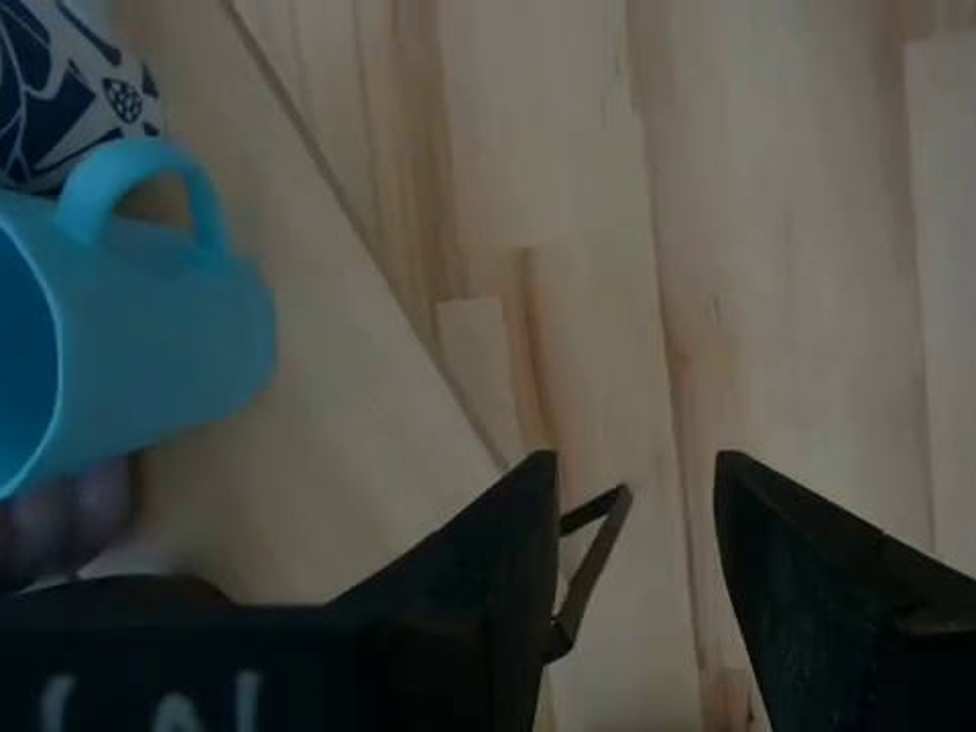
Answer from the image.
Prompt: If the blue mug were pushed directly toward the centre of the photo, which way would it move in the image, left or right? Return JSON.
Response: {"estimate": "right"}

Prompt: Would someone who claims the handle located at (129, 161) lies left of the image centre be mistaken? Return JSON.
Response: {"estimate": "no"}

